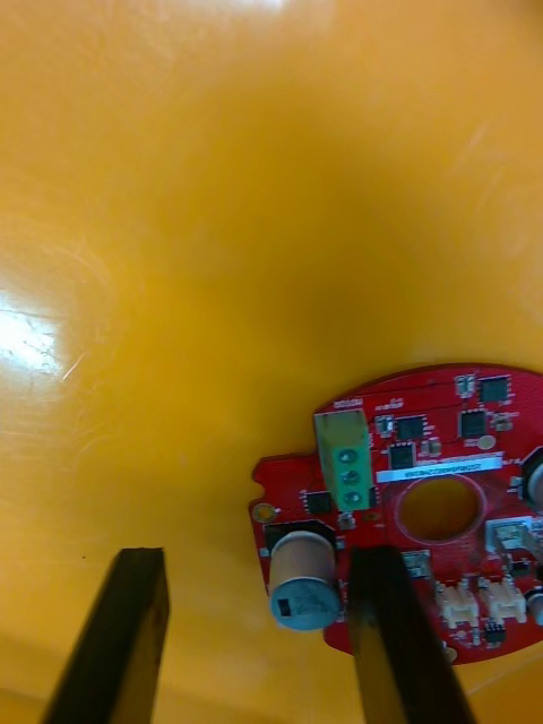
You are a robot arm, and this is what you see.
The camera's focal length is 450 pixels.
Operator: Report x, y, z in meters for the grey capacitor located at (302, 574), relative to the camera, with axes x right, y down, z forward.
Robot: [0.009, 0.048, 0.095]
